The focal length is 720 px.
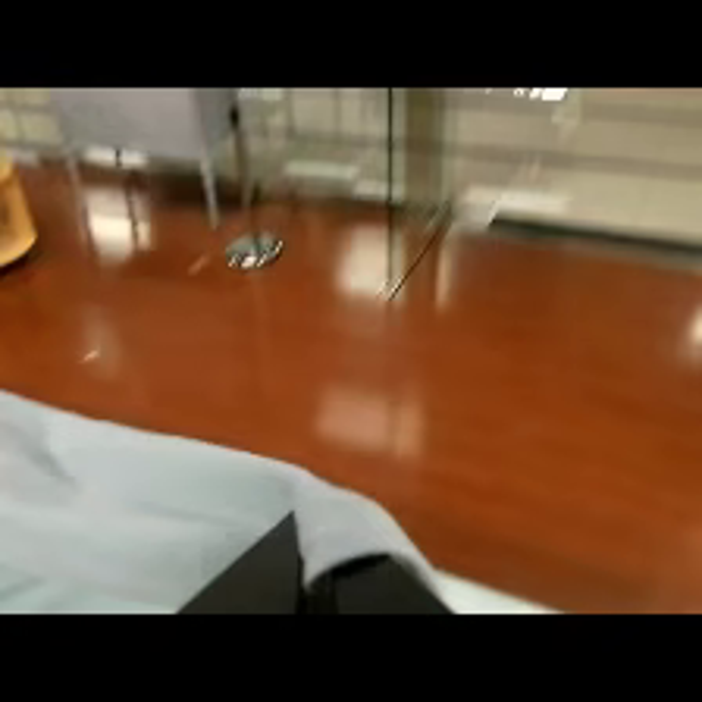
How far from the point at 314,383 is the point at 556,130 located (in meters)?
1.433

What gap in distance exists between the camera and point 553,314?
7.989ft

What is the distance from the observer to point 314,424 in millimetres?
2095

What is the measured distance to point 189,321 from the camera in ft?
8.428

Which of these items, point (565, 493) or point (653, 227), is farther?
point (653, 227)

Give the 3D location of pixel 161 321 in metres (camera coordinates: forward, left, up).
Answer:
(2.582, 0.516, 0.250)

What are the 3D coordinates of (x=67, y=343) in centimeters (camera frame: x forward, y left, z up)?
(251.7, 83.1, 16.6)

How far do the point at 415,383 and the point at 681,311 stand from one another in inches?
38.06

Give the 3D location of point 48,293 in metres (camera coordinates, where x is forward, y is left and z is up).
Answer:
(2.794, 0.996, 0.380)

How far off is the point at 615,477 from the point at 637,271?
1.077m

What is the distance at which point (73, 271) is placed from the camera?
9.539 feet

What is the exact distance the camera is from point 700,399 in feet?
6.776

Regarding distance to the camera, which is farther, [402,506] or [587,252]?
[587,252]

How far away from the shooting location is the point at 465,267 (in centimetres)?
270.7

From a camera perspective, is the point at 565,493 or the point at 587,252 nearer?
the point at 565,493

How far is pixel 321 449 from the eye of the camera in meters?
2.011

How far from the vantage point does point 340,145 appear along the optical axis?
3.120 m

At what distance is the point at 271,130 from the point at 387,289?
3.554ft

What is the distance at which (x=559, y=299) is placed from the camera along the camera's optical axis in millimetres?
2503

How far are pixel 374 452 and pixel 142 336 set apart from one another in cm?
99.5

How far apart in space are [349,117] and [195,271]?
3.074ft
